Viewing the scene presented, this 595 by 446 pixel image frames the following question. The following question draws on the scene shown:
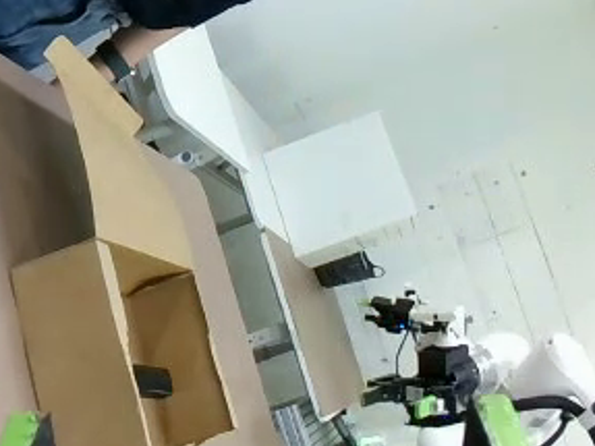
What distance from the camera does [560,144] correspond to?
11.195 feet

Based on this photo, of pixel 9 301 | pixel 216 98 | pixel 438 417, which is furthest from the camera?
pixel 216 98

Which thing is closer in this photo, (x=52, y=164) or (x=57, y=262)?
(x=57, y=262)

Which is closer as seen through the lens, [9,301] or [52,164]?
[9,301]

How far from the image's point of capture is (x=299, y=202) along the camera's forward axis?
8.018 ft

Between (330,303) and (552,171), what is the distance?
4.484 ft

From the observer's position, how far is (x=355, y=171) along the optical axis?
240.8 cm

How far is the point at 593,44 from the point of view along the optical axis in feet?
11.301

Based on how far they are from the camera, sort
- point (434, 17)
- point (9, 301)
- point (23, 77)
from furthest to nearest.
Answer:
point (434, 17) > point (23, 77) > point (9, 301)

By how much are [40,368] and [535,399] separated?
2.488ft

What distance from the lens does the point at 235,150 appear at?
1.786m

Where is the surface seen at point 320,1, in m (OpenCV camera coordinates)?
(0.100, -0.855, 2.829)

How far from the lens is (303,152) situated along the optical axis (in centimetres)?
244.4

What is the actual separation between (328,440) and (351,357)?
641mm

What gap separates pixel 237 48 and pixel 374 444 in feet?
5.238

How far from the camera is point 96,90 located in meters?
0.689

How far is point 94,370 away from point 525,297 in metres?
3.056

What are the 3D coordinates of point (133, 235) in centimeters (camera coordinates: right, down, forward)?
(-14.5, 1.2, 65.6)

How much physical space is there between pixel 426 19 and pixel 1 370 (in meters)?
2.943

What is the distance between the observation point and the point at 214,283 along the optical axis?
1.170m

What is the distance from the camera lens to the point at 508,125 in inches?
135.95

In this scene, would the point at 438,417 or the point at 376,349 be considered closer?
the point at 438,417

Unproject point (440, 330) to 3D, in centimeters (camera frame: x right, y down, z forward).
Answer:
(21.1, 15.7, 108.3)
